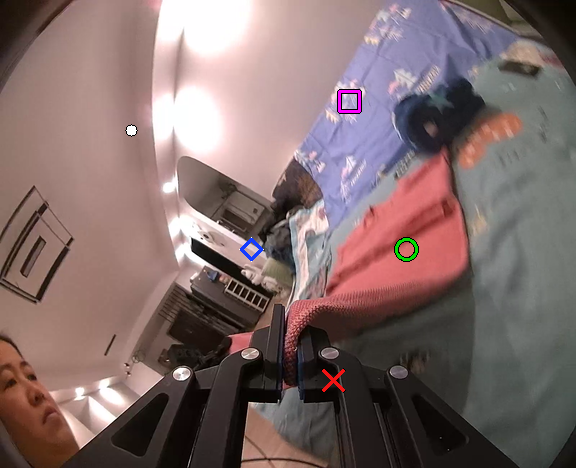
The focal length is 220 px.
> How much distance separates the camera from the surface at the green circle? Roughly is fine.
32 cm.
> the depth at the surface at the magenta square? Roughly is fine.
105 cm.
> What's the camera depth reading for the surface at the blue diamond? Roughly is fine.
349 cm.
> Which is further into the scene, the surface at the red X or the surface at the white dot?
The surface at the white dot.
